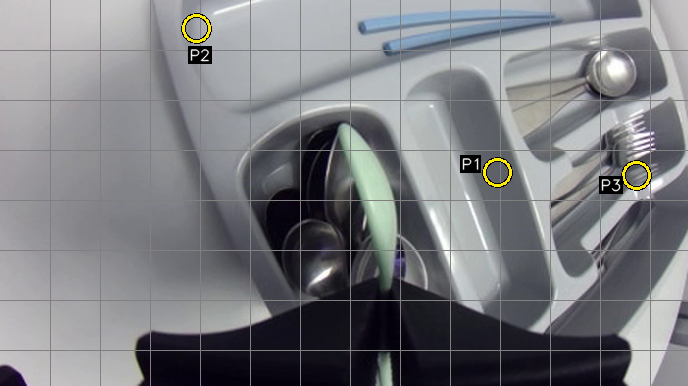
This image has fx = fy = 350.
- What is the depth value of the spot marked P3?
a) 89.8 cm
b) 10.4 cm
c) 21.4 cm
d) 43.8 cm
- c)
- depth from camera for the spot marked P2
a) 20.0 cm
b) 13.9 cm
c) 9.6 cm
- b)
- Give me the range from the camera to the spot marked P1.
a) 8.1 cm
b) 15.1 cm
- b)
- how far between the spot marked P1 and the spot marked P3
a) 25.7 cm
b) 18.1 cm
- b)
